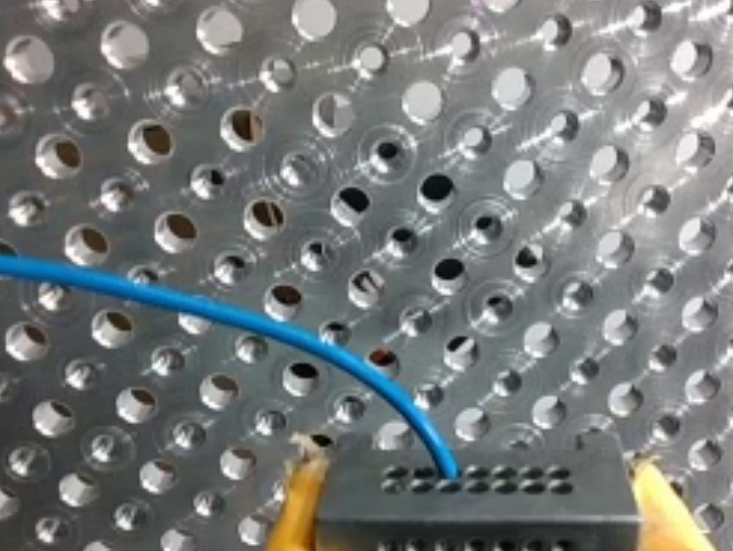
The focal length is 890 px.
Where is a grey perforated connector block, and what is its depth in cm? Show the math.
Pixel: (525, 522)
Endpoints: (319, 514), (635, 510)
Apparent span = √((635 − 319)² + (514 − 510)²) = 316 px
Actual span ≈ 4.2 cm
Depth = focal length × actual span / apparent span = 890 × 4.2 / 316 = 11.8 cm
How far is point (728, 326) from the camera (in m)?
0.225
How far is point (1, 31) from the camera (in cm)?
18.5
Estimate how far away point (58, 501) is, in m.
0.227
